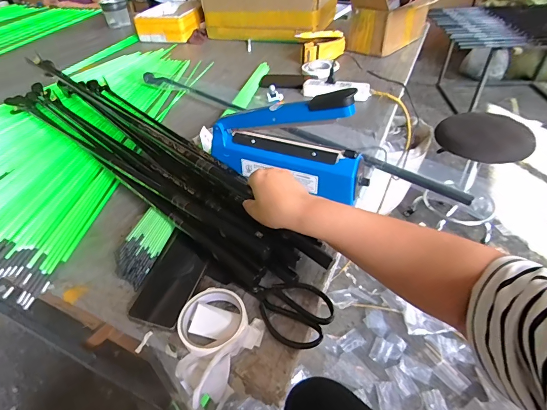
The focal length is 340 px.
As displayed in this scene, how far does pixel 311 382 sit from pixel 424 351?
24.85 inches

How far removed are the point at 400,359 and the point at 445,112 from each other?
130.1cm

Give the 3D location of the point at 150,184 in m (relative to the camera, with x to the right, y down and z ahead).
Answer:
(-0.215, -0.036, 0.584)

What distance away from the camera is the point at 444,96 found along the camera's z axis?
1947 millimetres

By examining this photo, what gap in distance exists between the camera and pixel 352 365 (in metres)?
1.13

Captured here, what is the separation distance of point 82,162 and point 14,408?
950 millimetres

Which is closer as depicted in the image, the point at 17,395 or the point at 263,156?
the point at 263,156

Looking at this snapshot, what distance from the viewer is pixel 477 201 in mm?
1362

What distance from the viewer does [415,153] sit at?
129.1 cm

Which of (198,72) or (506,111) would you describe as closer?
(198,72)

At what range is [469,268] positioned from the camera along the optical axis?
0.33 m

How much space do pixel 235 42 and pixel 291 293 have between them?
1.08m

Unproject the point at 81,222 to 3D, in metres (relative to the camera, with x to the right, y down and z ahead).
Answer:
(-0.340, 0.030, 0.583)

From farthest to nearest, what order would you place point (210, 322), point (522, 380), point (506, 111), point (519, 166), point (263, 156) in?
point (506, 111)
point (519, 166)
point (263, 156)
point (210, 322)
point (522, 380)

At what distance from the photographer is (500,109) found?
5.729 ft

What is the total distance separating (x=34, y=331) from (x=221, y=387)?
3.403ft

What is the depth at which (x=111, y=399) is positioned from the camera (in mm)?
1088

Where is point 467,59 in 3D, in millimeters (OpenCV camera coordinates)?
(1038, -787, 1926)

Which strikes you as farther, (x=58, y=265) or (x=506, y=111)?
(x=506, y=111)

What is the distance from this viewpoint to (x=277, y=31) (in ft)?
3.94

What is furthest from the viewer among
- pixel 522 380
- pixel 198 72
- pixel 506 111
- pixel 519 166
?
pixel 506 111

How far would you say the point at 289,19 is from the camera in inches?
46.12

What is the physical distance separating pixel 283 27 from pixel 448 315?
110.3cm
